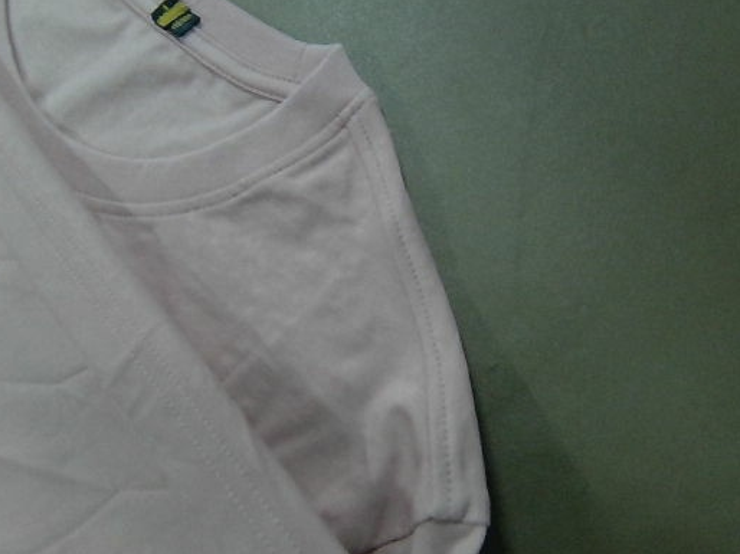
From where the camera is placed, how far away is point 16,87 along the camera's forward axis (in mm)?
244

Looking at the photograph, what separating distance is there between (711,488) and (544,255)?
0.246ft

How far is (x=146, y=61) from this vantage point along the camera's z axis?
237 mm

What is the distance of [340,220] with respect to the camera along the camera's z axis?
0.685ft

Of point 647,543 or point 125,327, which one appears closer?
point 647,543

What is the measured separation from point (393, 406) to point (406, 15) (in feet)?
0.423

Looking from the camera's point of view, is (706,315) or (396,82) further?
(396,82)

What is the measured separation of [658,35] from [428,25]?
0.071 m

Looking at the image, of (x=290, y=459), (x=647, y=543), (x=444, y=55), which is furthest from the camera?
(x=444, y=55)

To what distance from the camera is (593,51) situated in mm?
208

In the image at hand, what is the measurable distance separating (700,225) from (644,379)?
0.047 metres

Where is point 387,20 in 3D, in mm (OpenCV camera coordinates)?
(6, -86, 224)

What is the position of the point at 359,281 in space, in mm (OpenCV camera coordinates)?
(-3, 1, 203)

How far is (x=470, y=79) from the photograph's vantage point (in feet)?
0.700

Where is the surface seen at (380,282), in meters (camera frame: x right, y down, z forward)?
(0.003, 0.002, 0.202)

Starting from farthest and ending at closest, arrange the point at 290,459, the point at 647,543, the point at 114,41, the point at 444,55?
the point at 114,41
the point at 444,55
the point at 290,459
the point at 647,543

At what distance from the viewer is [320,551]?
16.7cm

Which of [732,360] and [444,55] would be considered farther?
[444,55]

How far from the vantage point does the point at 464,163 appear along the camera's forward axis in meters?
0.207

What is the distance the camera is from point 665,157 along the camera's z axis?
19.6 centimetres

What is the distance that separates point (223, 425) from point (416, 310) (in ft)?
0.212

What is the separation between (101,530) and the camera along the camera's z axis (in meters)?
0.198
